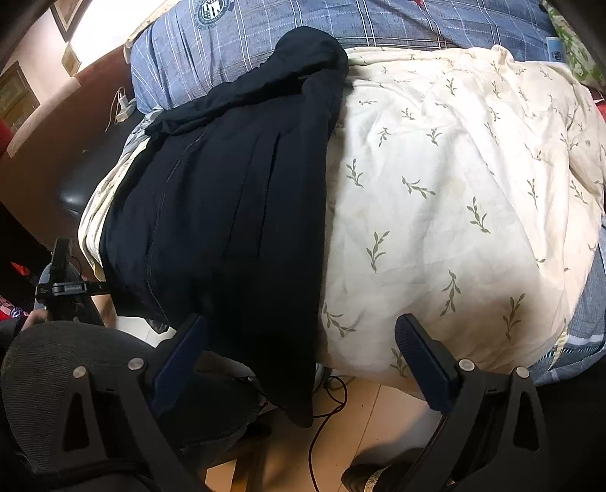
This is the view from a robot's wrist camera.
Along the viewing direction, how far away is the spot at pixel (439, 71)? Tell me briefly.
Answer: Around 21.4 cm.
Figure out whether the spot at pixel (380, 141) or the spot at pixel (335, 384) is nearer the camera. Answer in a sentence.
Answer: The closer one is the spot at pixel (380, 141).
Is the spot at pixel (421, 77) nearer to the point the photo was taken from than the spot at pixel (348, 439)? Answer yes or no.
Answer: yes
Judging from the image, how far is the spot at pixel (421, 77) from the spot at pixel (348, 439)? Answer in a sentence.
Answer: I get 62.6 cm.
Let me know how far beyond the spot at pixel (436, 343) the spot at pixel (203, 128) sits along the viewing direction. Answer in a sentence.
Answer: Depth difference is 22.2 cm.
